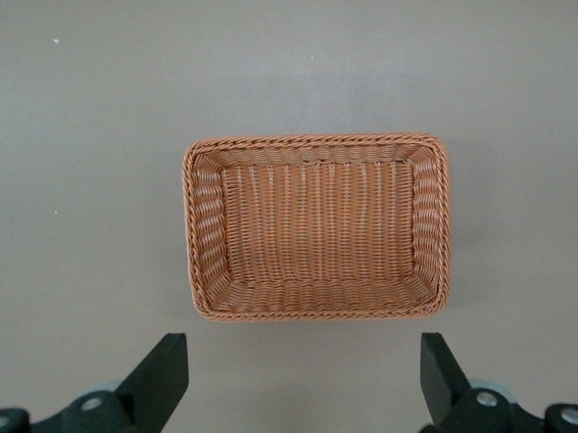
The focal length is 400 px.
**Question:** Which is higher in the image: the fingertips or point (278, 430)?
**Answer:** the fingertips

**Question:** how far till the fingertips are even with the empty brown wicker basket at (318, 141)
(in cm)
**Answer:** 35

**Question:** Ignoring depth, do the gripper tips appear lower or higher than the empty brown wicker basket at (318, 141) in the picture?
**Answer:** lower

